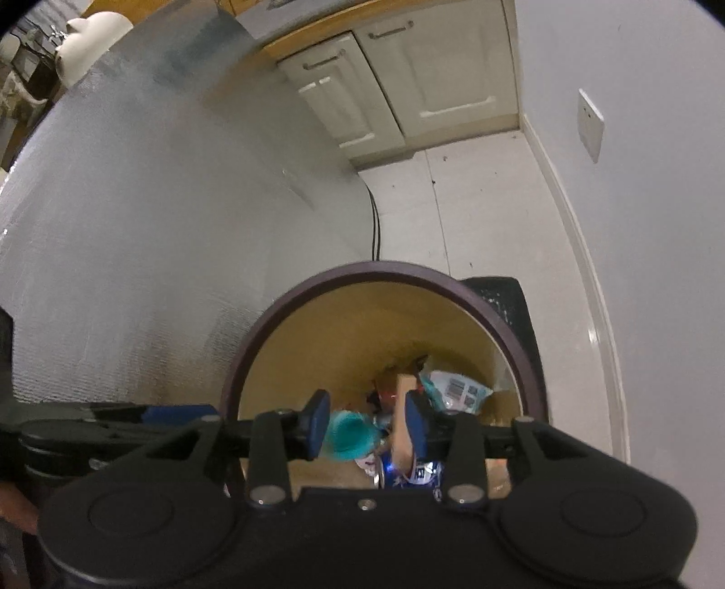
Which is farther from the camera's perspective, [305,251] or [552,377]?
[552,377]

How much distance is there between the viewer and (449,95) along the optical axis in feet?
2.408

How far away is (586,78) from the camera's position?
0.343 m

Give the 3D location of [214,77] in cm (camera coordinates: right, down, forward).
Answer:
(-24.3, -36.9, 38.7)

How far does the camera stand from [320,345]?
12.95 inches

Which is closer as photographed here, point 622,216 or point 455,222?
point 622,216

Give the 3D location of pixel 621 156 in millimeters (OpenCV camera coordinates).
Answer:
(359, -227, 343)

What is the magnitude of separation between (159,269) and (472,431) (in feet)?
1.090

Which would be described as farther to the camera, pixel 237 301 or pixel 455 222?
pixel 455 222

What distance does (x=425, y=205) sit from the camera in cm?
86.8

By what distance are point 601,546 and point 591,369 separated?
2.354 feet

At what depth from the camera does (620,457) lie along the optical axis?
1.612ft

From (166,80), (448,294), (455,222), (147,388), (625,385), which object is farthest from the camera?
(455,222)

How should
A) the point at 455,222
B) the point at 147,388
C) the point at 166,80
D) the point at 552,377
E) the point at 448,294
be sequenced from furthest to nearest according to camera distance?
the point at 455,222
the point at 552,377
the point at 166,80
the point at 147,388
the point at 448,294

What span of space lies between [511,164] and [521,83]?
9.40 inches

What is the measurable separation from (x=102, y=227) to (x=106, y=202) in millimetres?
27

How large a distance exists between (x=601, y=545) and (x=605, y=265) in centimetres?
65.3

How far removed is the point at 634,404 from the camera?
0.448 metres

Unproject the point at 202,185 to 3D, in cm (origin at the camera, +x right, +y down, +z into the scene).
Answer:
(-21.1, -16.3, 36.4)

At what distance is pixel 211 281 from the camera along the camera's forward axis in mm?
364

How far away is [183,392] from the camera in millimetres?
302

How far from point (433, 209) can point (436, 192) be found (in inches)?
2.23

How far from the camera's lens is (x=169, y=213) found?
0.313m
